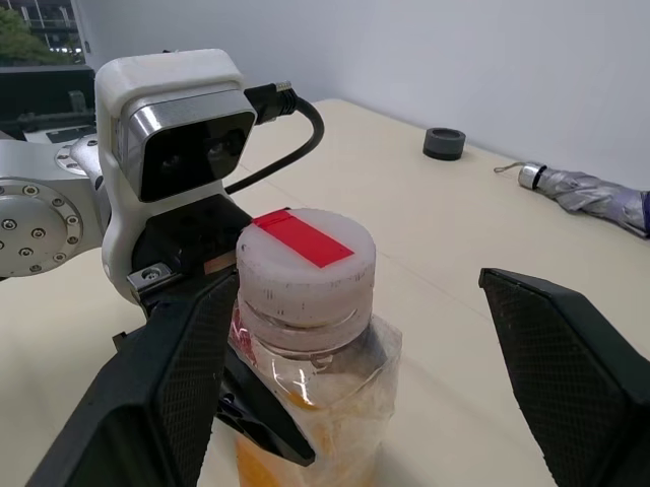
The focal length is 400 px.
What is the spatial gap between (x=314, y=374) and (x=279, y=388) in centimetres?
1.2

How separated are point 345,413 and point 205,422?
61 mm

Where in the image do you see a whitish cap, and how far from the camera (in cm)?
(306, 260), 11.2 cm

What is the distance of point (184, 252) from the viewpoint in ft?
0.52

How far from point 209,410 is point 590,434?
2.61 inches

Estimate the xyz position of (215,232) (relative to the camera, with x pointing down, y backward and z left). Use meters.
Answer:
(-0.005, -0.171, 0.044)

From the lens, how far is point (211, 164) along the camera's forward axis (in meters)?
0.16

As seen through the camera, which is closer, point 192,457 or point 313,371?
point 192,457

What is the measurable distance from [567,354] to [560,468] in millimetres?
21

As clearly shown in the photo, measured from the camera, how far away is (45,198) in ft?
0.65

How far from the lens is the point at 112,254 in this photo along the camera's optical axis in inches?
6.87

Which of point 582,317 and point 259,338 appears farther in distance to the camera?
point 259,338

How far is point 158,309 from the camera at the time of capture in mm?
75

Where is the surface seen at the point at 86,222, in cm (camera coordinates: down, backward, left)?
(-1.3, -21.8, 12.8)

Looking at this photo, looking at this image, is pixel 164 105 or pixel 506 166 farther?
pixel 506 166

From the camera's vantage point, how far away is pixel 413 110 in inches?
31.58

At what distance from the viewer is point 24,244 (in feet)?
0.66

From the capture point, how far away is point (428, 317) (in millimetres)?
339
